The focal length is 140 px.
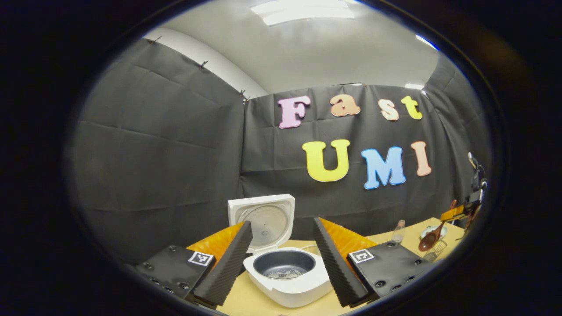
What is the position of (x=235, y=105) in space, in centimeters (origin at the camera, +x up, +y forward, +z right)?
(62.3, 129.7, -46.4)

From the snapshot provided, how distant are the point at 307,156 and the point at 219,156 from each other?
68.4 centimetres

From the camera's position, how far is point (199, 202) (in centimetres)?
76.7

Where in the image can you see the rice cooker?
[287,276]

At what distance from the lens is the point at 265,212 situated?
0.478m

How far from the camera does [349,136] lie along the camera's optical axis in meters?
0.965

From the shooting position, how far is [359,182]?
2.844 feet

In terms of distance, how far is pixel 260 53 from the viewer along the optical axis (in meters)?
1.939

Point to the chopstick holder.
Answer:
(435,252)

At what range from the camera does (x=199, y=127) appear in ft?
2.808

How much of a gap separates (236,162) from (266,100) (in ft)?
2.602

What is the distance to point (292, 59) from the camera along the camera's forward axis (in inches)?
81.67

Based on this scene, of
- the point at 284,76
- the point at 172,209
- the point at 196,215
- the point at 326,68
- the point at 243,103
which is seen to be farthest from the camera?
the point at 284,76

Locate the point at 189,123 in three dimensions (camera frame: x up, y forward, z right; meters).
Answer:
(0.277, 0.773, -0.615)

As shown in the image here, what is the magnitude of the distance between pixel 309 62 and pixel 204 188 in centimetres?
292.1

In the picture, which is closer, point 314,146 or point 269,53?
point 314,146

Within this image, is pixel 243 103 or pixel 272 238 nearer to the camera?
pixel 272 238

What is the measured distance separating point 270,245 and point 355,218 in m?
0.664

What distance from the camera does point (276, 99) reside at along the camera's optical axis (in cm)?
133.2
